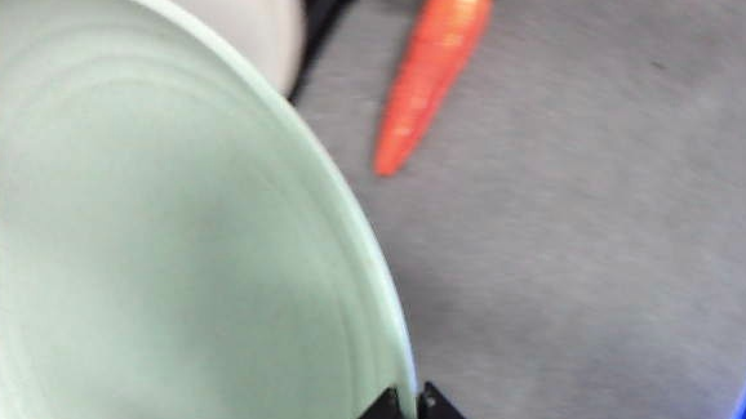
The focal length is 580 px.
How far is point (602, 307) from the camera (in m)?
0.36
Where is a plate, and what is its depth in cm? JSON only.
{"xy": [199, 321], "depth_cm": 16.4}
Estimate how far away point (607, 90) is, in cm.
40.1
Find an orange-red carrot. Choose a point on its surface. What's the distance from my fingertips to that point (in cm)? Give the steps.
Where the fingertips would meet: at (410, 402), depth ≈ 13.3 cm
Orange-red carrot: at (454, 16), depth ≈ 39.2 cm
Ahead = object depth - fingertip depth = 39.2 - 13.3 = 25.9 cm
Right of the fingertips ≈ 2.9 cm
Down from the fingertips ≈ -20.6 cm
Distance = sqrt(ahead^2 + right^2 + down^2) = sqrt(25.9^2 + 2.9^2 + (-20.6)^2) = 33.2 cm
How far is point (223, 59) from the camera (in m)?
0.12
